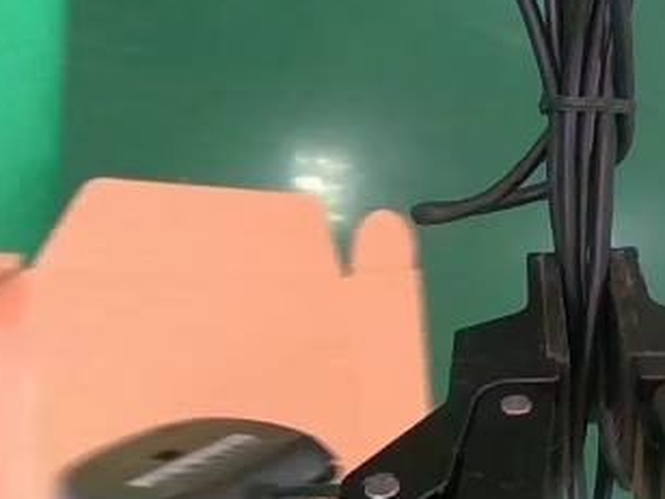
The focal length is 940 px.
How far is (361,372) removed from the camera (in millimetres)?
595

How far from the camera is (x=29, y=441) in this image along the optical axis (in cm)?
47.2

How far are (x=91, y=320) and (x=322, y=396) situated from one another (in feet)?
0.472

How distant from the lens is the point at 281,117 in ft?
2.187

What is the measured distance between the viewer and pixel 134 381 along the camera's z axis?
50.3 cm

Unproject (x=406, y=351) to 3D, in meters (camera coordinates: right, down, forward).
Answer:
(0.050, 0.067, 0.620)

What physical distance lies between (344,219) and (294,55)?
12.1 cm

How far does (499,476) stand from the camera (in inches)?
3.97

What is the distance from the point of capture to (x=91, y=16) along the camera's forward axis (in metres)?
0.597

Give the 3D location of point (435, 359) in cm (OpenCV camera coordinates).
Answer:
(7.1, 7.5, 64.2)

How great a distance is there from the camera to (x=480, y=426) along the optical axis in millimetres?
111

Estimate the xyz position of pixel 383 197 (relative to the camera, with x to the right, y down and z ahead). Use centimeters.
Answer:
(4.0, -3.8, 70.5)

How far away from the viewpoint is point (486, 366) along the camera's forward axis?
0.126m

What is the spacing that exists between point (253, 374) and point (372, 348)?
0.090 m

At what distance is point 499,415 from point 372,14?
66.0 cm

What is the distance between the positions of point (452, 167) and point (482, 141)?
0.048 m

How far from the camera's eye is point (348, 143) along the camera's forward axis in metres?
0.698
